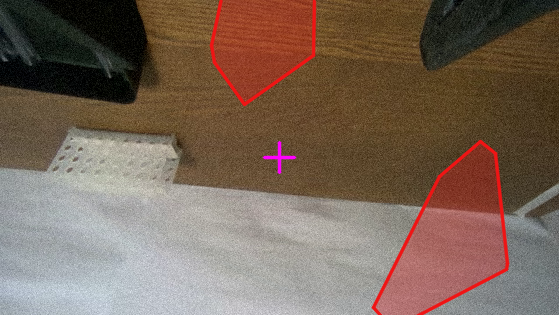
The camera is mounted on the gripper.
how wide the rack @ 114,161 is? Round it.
Around 10cm.
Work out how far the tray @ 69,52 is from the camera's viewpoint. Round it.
Around 33cm.
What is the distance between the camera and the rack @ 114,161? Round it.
Around 45cm.
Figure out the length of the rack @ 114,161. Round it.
Around 19cm.
